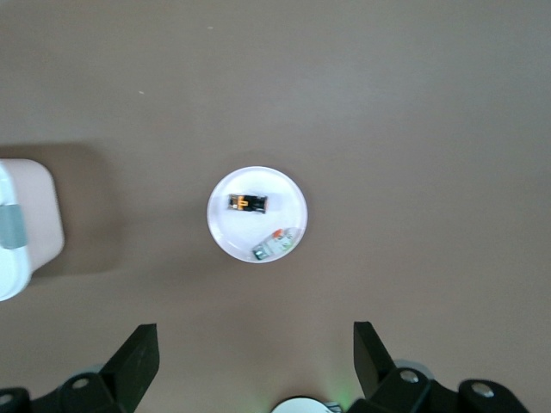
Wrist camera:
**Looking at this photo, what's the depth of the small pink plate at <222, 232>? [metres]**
Around 0.641 metres.

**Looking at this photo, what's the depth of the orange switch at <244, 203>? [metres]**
Around 0.601 metres.

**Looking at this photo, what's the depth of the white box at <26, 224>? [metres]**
Around 0.523 metres.

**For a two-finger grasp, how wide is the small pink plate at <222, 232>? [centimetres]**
roughly 19.0 centimetres

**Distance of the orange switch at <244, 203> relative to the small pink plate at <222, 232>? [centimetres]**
Around 8.3 centimetres.

